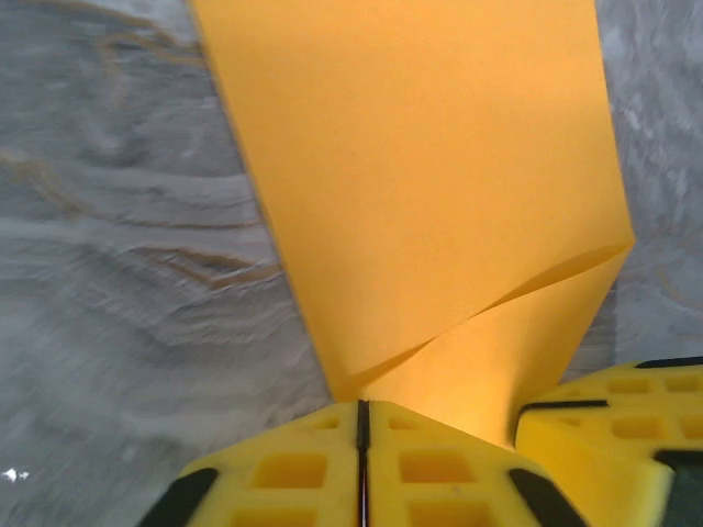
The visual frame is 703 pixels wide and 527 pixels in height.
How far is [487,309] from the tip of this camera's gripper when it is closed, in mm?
44

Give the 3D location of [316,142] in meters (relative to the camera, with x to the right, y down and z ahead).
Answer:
(-0.008, -0.025, 0.087)

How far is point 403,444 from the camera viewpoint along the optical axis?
0.071 meters

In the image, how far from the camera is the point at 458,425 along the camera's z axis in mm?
113

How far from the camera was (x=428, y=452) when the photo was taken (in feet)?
0.231

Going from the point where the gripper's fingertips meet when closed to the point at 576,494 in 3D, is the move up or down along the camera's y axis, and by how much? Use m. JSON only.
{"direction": "down", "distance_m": 0.018}

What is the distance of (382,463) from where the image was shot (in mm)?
65

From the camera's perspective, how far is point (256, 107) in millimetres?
81

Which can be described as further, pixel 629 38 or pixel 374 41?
pixel 629 38

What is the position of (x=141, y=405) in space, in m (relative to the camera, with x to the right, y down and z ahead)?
(-0.041, 0.027, 0.082)

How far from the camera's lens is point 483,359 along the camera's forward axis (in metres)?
0.113

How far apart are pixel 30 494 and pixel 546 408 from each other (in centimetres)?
11.6

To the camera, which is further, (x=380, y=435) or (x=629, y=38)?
(x=629, y=38)

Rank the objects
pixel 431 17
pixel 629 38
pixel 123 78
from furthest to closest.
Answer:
pixel 629 38 > pixel 431 17 > pixel 123 78

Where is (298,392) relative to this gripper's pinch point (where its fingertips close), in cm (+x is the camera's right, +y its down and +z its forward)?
(-1.4, -0.7, 0.1)

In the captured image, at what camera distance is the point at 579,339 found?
0.418ft

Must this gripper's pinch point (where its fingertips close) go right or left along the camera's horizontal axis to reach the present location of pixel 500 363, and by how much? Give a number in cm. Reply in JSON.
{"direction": "right", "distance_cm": 3.7}

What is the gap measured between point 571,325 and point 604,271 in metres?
0.019

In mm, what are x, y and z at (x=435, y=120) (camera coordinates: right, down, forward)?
(18, -32, 97)

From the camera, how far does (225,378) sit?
3.44 inches

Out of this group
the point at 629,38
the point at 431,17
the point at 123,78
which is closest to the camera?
the point at 123,78

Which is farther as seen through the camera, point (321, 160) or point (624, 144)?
point (624, 144)

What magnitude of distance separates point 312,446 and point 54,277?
52mm

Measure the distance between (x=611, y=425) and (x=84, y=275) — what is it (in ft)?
0.380

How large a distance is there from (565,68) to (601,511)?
10.5 cm

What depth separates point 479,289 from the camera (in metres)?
0.109
